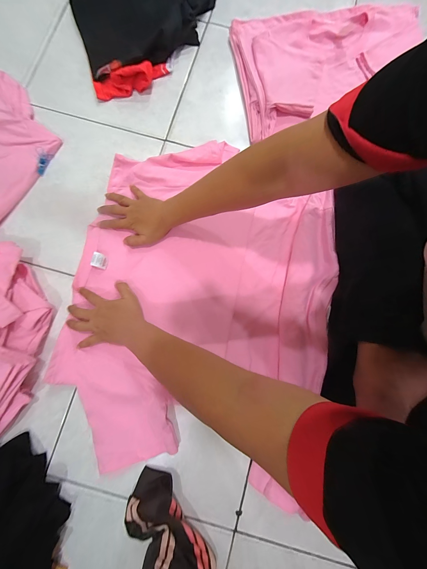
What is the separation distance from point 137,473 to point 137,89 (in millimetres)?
911

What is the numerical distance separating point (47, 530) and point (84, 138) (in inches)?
33.61

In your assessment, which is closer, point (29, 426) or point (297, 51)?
point (29, 426)

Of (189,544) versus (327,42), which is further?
(327,42)

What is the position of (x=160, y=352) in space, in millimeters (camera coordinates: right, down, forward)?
(-87, 110, 359)

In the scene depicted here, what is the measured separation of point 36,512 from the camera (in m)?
0.41

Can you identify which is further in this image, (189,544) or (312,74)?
(312,74)

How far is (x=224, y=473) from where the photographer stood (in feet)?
1.50

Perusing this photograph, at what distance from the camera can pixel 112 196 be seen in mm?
524

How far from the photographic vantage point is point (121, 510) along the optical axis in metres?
0.43

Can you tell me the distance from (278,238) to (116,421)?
531mm

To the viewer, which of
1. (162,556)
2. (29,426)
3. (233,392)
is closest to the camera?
(233,392)

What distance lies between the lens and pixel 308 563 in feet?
1.47

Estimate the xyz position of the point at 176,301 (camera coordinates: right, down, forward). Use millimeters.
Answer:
(-82, 37, 487)

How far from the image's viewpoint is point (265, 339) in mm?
485

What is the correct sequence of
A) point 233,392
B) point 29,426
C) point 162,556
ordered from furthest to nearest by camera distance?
point 29,426 → point 162,556 → point 233,392

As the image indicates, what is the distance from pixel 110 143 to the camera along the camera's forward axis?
1.862 feet

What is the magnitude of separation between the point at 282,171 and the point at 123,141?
1.554 feet

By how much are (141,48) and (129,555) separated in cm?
111.8

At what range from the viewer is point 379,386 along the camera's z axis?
1.100 ft

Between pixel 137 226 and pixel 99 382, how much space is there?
34.2 centimetres

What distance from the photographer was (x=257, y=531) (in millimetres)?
441

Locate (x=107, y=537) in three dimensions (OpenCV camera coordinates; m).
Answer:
(-0.207, 0.495, 0.431)
